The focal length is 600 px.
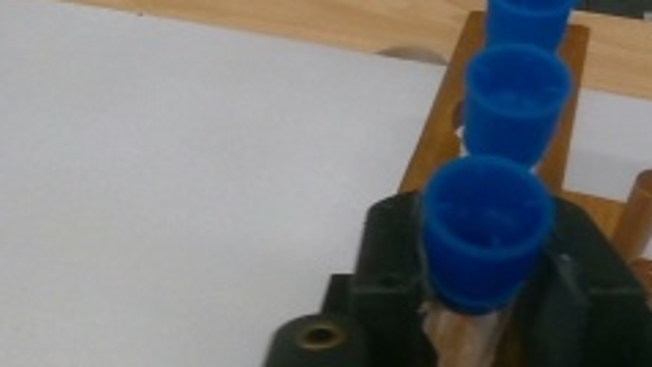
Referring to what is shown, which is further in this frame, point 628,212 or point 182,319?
point 182,319

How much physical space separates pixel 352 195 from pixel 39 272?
12.2 cm

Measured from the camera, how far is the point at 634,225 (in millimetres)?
141

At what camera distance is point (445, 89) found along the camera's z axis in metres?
0.15

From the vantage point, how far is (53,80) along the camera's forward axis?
12.81 inches

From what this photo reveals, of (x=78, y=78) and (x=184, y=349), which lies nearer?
(x=184, y=349)

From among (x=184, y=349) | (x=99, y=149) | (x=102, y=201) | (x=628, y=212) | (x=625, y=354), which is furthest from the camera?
(x=99, y=149)

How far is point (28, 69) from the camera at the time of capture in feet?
1.10

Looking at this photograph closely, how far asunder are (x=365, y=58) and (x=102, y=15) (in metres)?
0.16

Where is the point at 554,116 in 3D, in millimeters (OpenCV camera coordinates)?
(29, -9, 72)

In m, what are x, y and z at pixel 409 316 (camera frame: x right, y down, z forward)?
(0.011, 0.017, 0.073)

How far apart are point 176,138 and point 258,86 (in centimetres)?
4.8

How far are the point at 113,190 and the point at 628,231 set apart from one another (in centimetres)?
20.6

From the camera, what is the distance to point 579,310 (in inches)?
2.69

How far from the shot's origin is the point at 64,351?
0.22 meters

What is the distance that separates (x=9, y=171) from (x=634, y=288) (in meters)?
0.28

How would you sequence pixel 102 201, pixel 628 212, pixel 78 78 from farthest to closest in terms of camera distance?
pixel 78 78, pixel 102 201, pixel 628 212

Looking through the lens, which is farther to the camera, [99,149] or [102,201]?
[99,149]

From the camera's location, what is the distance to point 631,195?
0.14 m

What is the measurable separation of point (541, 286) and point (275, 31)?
1.024 ft

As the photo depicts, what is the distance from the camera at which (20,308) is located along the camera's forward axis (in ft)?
0.76

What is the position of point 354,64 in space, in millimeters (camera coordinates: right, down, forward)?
(16, -60, 304)

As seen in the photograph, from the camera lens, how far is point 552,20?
101 millimetres
